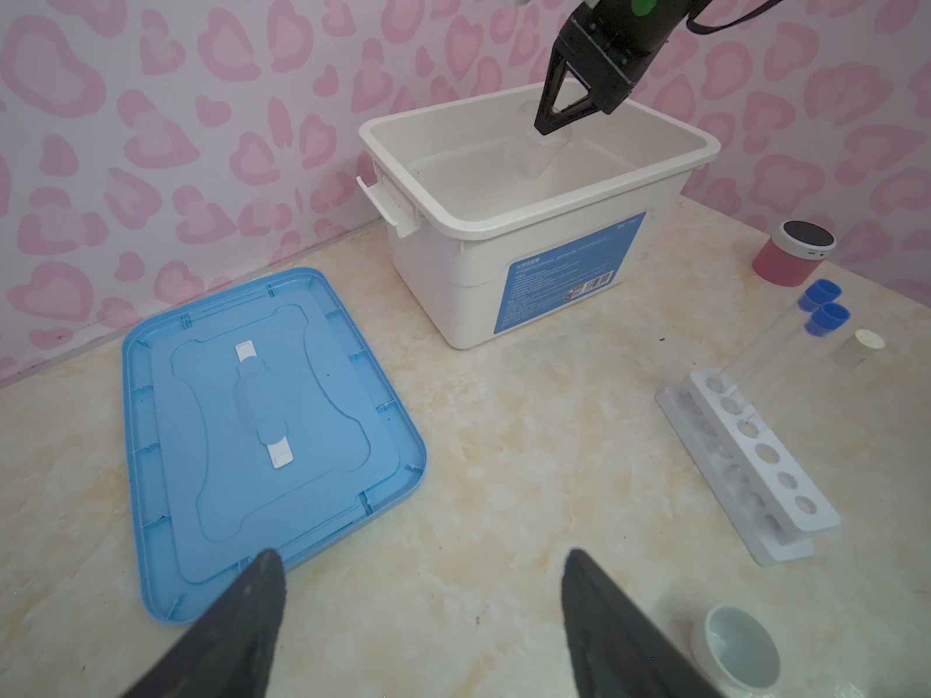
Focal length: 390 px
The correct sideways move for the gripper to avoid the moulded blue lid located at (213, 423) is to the right.
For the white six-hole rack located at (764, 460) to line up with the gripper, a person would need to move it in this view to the left.
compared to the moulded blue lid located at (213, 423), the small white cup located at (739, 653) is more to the right in this shot.
